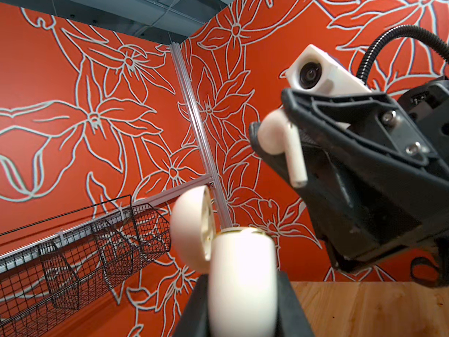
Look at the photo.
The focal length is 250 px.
In this gripper camera view, is the lid too wide to fit between fingers that open to 3 cm? No.
Which way across the photo must the lid be dragged so that it reaches the earbud? Answer right or left. Right.
Compared to the earbud, is the lid down or up on screen? Down.
